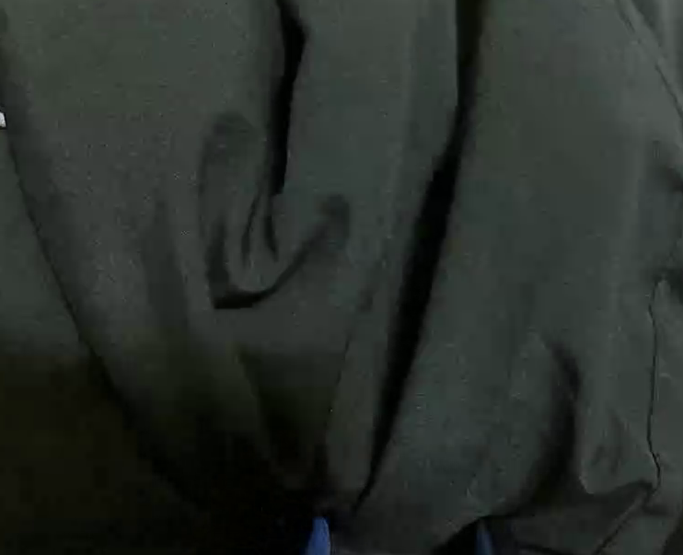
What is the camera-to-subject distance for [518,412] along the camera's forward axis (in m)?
0.10

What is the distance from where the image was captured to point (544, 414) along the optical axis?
10.2cm

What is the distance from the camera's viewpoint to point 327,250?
0.312 feet

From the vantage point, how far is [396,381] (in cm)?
9.8

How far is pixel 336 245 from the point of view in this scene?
95 mm
